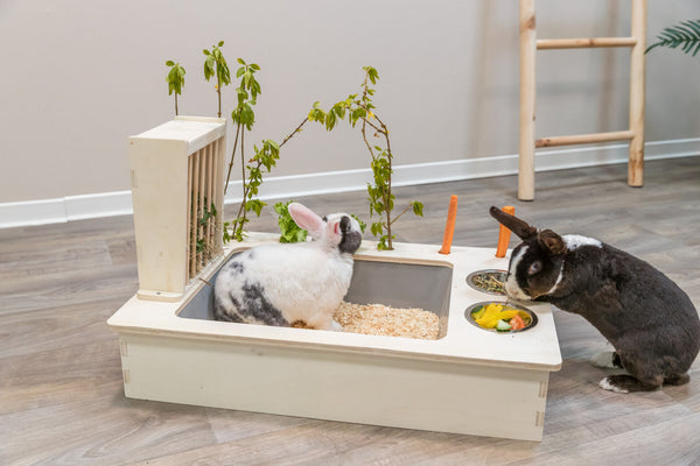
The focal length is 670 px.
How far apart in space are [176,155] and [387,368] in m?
0.56

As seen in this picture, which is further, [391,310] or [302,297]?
[391,310]

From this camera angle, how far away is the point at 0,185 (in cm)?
235

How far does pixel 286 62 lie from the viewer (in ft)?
8.55

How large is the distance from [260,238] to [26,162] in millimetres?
1171

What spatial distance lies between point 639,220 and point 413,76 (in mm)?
1062

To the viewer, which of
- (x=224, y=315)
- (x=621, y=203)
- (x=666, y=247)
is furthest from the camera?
(x=621, y=203)

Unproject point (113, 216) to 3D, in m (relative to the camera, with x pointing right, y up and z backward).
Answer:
(-0.87, 0.06, -2.47)

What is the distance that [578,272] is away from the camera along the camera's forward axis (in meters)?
1.34

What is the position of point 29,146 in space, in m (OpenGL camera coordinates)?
(-1.12, 0.30, -2.36)

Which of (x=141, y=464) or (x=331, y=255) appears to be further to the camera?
(x=331, y=255)

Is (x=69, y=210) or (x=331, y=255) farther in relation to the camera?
(x=69, y=210)

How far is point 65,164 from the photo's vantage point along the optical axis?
2.41 metres

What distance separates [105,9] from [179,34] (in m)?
0.26

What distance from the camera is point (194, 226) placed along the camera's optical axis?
1394mm

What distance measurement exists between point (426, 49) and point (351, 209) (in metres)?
0.78

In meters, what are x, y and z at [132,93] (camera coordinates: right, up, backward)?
(-0.78, 0.50, -2.43)

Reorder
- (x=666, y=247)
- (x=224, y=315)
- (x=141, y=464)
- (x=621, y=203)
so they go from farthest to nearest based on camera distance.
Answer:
(x=621, y=203)
(x=666, y=247)
(x=224, y=315)
(x=141, y=464)

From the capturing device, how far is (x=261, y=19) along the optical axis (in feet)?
8.29

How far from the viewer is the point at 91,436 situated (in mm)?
1249

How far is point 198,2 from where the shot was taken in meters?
2.42

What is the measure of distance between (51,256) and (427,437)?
1400 mm

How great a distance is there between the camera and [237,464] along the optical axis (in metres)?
1.18
